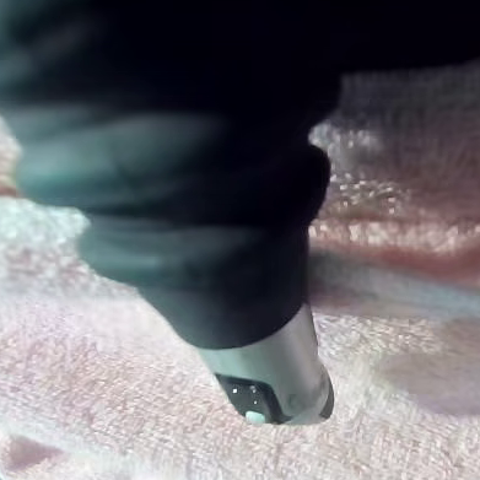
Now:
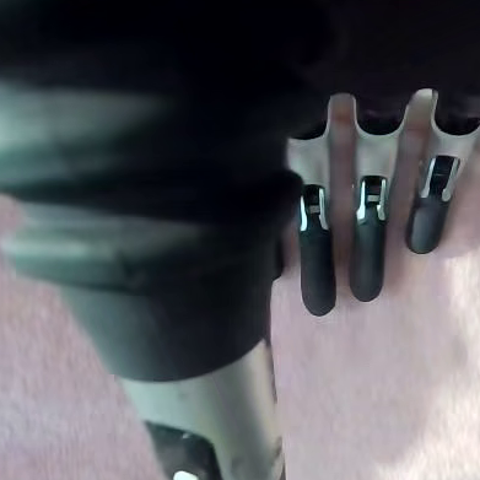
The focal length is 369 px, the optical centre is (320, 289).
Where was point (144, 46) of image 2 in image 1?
on the gripper
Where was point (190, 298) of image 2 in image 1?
on the gripper
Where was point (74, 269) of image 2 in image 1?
on the gripper
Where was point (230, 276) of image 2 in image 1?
on the gripper
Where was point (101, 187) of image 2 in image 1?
on the gripper
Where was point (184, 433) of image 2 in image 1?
on the gripper
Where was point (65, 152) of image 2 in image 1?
on the gripper
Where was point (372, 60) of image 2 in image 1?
on the gripper
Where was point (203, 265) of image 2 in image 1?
on the gripper
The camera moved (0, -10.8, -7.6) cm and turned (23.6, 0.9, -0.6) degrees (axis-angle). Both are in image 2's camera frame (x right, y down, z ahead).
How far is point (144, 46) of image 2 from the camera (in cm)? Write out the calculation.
In image 1: it moves with the camera, so can't triangulate
Depth by eye: about 4.1 cm
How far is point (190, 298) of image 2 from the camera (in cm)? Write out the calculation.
In image 1: it moves with the camera, so can't triangulate
Depth by eye: about 5.5 cm
